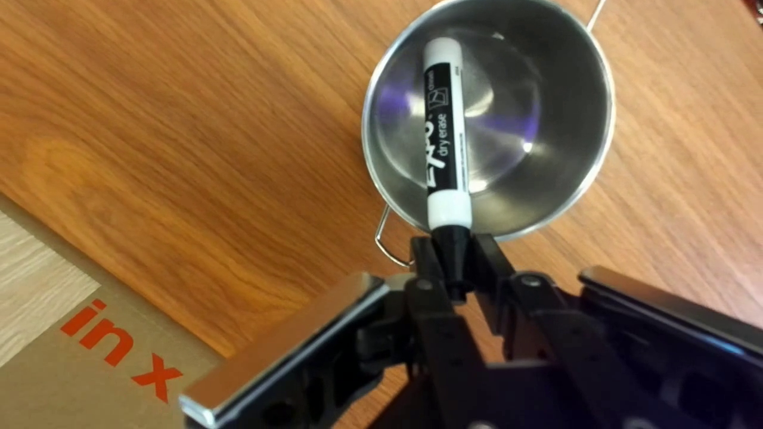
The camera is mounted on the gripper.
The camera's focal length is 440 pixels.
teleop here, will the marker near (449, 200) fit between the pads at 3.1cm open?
Yes.

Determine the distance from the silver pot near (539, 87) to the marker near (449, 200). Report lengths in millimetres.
Approximately 87mm.

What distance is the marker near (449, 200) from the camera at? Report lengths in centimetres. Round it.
Maybe 17cm.

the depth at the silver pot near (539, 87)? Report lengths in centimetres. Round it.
The depth is 21cm.

